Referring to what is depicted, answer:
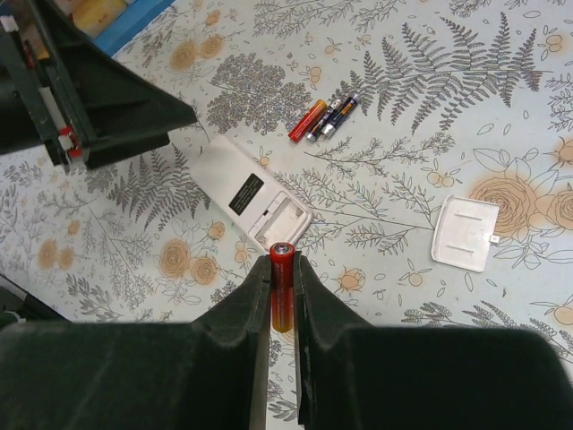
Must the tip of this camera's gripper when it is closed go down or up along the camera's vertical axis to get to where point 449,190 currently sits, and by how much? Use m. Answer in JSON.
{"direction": "up", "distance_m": 0.040}

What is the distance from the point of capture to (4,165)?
54.1 cm

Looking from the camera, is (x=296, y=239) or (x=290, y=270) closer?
(x=290, y=270)

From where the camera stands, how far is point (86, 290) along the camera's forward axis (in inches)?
15.88

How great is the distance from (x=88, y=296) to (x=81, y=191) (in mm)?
137

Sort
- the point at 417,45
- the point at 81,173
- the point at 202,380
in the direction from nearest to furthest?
1. the point at 202,380
2. the point at 417,45
3. the point at 81,173

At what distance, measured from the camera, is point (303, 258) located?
0.465ft

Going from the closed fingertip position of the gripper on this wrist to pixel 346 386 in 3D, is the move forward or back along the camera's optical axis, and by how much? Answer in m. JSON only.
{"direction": "back", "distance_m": 0.106}

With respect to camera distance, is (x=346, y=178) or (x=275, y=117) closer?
(x=346, y=178)

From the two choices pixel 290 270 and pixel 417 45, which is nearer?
pixel 290 270

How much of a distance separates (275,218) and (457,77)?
183 millimetres

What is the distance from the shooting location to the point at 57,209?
458mm

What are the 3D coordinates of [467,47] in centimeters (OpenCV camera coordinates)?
(14.1, -13.4, 27.1)

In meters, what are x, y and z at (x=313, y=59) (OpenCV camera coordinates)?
(0.025, -0.150, 0.330)

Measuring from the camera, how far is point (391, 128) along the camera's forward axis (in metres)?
0.28

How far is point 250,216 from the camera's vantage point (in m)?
0.31

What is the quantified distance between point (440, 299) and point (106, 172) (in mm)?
395

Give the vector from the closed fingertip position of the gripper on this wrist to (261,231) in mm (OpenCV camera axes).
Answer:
(-20, -8, 158)

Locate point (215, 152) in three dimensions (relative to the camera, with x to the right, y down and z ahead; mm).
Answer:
(-72, -67, 356)

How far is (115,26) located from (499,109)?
0.47 metres

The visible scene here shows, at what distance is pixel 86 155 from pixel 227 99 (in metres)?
0.17

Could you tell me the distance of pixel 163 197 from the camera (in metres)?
0.38

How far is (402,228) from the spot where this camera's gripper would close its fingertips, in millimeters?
147

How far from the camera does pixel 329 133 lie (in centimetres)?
30.0

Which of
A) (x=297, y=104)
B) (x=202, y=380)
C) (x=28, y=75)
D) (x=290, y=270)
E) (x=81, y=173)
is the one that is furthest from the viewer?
(x=81, y=173)

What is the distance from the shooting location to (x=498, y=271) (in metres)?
0.23

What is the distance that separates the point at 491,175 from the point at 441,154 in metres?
0.04
